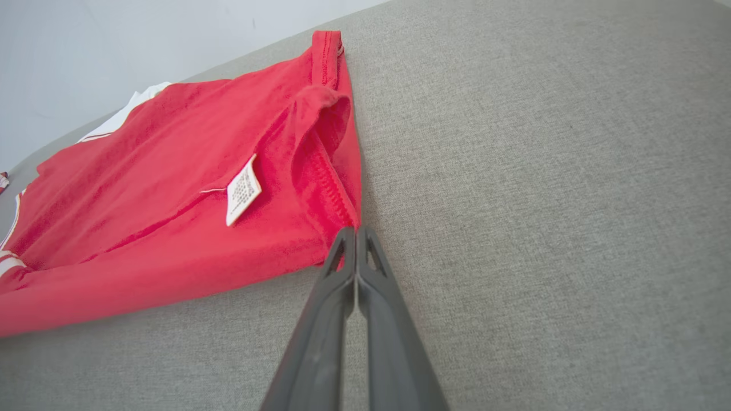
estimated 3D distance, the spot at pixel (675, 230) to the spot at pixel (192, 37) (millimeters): 711
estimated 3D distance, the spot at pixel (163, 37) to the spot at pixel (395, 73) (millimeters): 551
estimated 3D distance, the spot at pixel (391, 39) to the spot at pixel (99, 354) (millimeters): 337
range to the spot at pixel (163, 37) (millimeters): 512
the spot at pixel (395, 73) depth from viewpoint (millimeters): 225
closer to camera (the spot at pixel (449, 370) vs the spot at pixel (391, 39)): spot at pixel (449, 370)
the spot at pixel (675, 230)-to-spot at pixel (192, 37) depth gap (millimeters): 399
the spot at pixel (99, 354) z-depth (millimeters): 172
